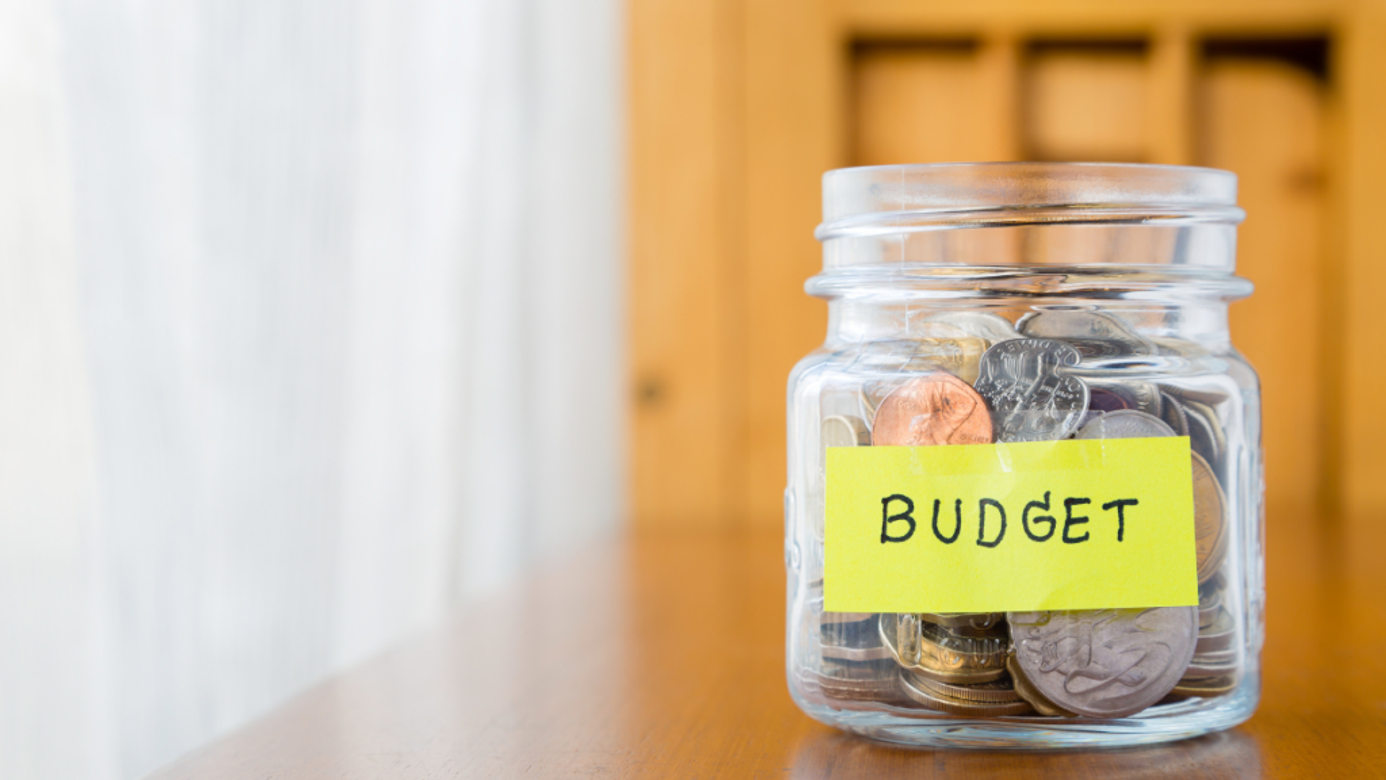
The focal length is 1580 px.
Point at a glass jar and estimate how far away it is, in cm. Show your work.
Position in the image: (1000, 397)
Edge pixels: (1022, 742), (1030, 164)
Size in the image = √((1030 − 1022)² + (742 − 164)²) = 578 px
Physical size ≈ 9.4 cm
Distance from the camera = focal length × physical size ÷ size in the image = 1580 × 9.4 ÷ 578 = 25.7 cm
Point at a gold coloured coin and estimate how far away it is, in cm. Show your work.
Position in the image: (960, 704)
Edge pixels: (902, 691), (1033, 711)
Size in the image = √((1033 − 902)² + (711 − 691)²) = 133 px
Physical size ≈ 2.1 cm
Distance from the camera = focal length × physical size ÷ size in the image = 1580 × 2.1 ÷ 133 = 24.9 cm
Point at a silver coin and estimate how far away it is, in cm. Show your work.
Position in the image: (1105, 656)
Edge pixels: (1017, 658), (1193, 653)
Size in the image = √((1193 − 1017)² + (658 − 653)²) = 176 px
Physical size ≈ 2.8 cm
Distance from the camera = focal length × physical size ÷ size in the image = 1580 × 2.8 ÷ 176 = 25.1 cm
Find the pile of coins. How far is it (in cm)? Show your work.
Position in the image: (1034, 406)
Edge pixels: (1026, 316), (1042, 715)
Size in the image = √((1042 − 1026)² + (715 − 316)²) = 399 px
Physical size ≈ 6.4 cm
Distance from the camera = focal length × physical size ÷ size in the image = 1580 × 6.4 ÷ 399 = 25.3 cm
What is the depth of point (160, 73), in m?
0.316
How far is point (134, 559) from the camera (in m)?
0.311
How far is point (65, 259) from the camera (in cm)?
28.4
